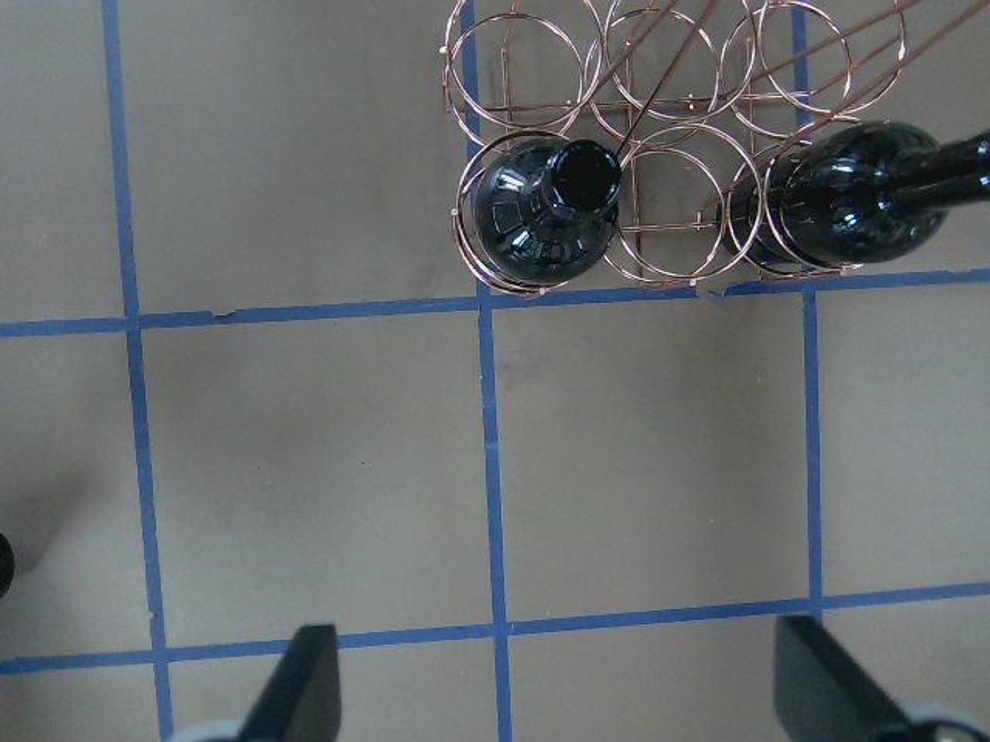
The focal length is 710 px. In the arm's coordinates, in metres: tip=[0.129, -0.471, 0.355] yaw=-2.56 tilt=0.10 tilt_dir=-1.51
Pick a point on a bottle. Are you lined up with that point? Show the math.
Bottle: at (537, 240)
Going straight down, the gripper lands at: (492, 447)
Error right in the picture ≈ 0.015 m
Error up in the picture ≈ 0.118 m
Picture right, in the arm's axes = (cos(yaw), sin(yaw)) = (cos(-2.56), sin(-2.56)) = (-0.836, -0.549)
Picture up, in the arm's axes = (-sin(yaw), cos(yaw)) = (0.549, -0.836)
Move = error right · picture right + error up · picture up = 0.015 · (-0.836, -0.549) + 0.118 · (0.549, -0.836) = (0.052, -0.107) m
Target = tip + move = (0.129, -0.471) + (0.052, -0.107) = (0.181, -0.578) m
Distance to move = √(0.052² + (-0.107)²) = 0.119 m
Lined up (within 0.02 m)? 0.119 ≥ 0.02, so no
